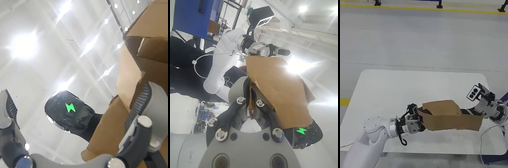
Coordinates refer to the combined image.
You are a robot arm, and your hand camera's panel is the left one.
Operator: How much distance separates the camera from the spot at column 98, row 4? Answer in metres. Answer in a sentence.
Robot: Looking through the camera, the spot at column 98, row 4 is about 5.14 metres away.
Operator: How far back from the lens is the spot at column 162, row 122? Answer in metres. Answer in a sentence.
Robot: The range from the camera to the spot at column 162, row 122 is 0.09 metres.
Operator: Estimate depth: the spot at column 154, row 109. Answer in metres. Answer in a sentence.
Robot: The spot at column 154, row 109 appears at a camera distance of 0.09 metres.
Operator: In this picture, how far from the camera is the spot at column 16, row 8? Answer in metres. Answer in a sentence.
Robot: The camera sees the spot at column 16, row 8 at a depth of 3.27 metres.
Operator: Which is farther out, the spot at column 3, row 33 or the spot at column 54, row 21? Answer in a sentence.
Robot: Between the spot at column 3, row 33 and the spot at column 54, row 21, the greater distance from the camera belongs to the spot at column 54, row 21.
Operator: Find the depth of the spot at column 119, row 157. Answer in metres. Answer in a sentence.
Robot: Relative to the camera, the spot at column 119, row 157 sits at a depth of 0.07 metres.
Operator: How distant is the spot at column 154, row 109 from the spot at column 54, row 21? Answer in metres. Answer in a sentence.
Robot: As the crow flies, the spot at column 54, row 21 to the spot at column 154, row 109 is 4.54 metres.
